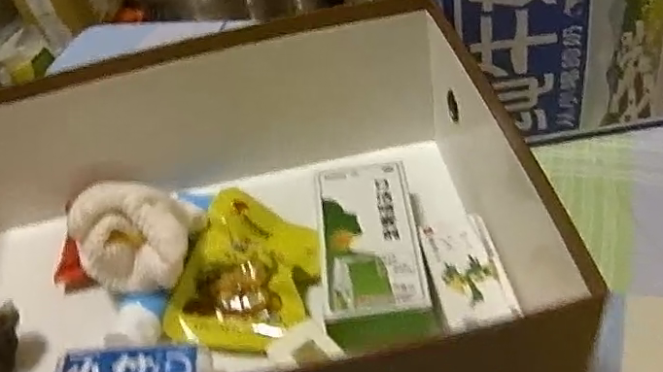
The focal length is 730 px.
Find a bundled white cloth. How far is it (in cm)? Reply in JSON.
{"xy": [128, 229], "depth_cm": 40.5}
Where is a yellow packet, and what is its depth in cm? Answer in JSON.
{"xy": [236, 295], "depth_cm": 41.1}
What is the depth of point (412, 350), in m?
0.25
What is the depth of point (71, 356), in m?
0.39
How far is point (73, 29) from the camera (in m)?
1.13
